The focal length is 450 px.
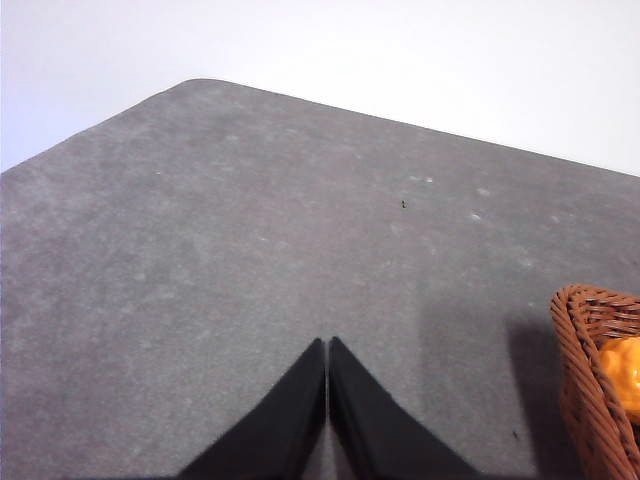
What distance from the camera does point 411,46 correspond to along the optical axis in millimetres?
674

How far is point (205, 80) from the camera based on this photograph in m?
0.740

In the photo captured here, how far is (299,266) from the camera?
0.361 m

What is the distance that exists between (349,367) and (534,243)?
41.3 centimetres

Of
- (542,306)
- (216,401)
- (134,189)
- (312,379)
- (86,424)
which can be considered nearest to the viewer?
(312,379)

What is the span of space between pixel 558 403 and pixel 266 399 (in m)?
0.259

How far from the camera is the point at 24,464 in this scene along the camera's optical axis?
19.9 cm

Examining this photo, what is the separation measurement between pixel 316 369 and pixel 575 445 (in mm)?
224

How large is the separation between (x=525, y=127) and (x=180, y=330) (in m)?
0.623

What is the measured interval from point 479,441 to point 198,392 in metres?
0.158

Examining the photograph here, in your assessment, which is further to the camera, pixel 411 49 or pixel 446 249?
pixel 411 49

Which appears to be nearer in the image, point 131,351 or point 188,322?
point 131,351

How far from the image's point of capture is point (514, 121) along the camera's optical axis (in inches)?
27.79

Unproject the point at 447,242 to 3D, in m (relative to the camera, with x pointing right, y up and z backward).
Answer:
(0.110, -0.003, -0.436)

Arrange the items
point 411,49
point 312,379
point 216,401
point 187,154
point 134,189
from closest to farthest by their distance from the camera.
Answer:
point 312,379 < point 216,401 < point 134,189 < point 187,154 < point 411,49

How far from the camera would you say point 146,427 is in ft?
0.741

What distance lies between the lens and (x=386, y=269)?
38.0 cm

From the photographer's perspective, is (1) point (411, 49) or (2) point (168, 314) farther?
(1) point (411, 49)

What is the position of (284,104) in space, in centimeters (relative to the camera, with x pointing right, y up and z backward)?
(-7.5, 20.9, -70.5)

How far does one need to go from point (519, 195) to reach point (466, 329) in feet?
0.953

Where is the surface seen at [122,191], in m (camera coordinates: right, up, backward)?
(-0.186, 0.042, -0.404)

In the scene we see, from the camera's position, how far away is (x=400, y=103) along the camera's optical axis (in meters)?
0.719

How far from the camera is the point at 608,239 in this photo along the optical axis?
50.4 centimetres
